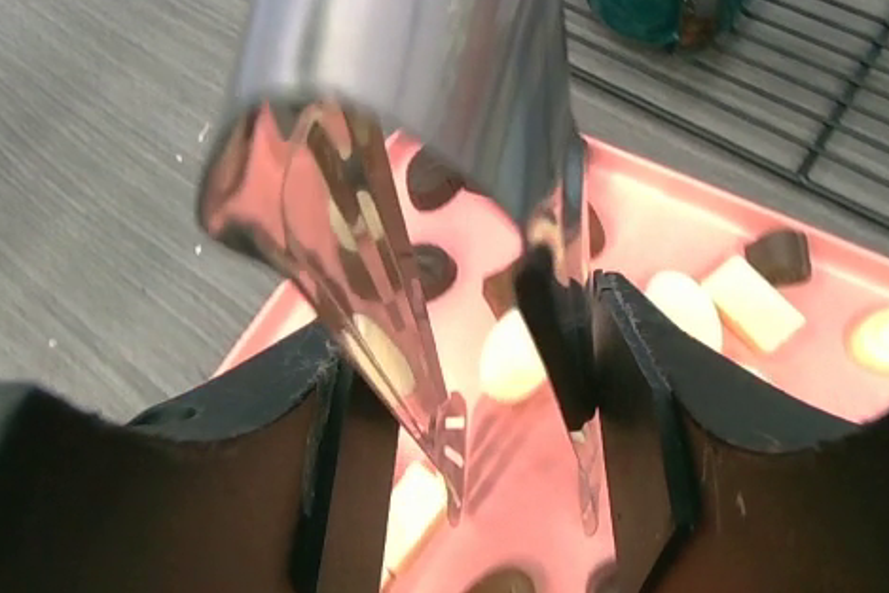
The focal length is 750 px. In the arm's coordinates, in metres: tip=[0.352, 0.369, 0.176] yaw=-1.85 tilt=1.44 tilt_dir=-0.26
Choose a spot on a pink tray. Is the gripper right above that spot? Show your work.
Pink tray: at (664, 207)
Spot straight below the gripper: (550, 464)
Gap right in the image ~ 0.052 m
Gap up in the image ~ 0.106 m
Image right, in the arm's axes = (cos(yaw), sin(yaw)) = (cos(-1.85), sin(-1.85)) = (-0.276, -0.961)
Image up, in the arm's axes = (-sin(yaw), cos(yaw)) = (0.961, -0.276)
Move = gap right * image right + gap up * image up = 0.052 * (-0.276, -0.961) + 0.106 * (0.961, -0.276) = (0.088, -0.079) m
New position = tip + move = (0.352, 0.369) + (0.088, -0.079) = (0.440, 0.290) m
Distance to move = sqrt(0.088**2 + (-0.079)**2) = 0.118 m
Lined up (within 0.02 m)? 0.118 >= 0.02, so no
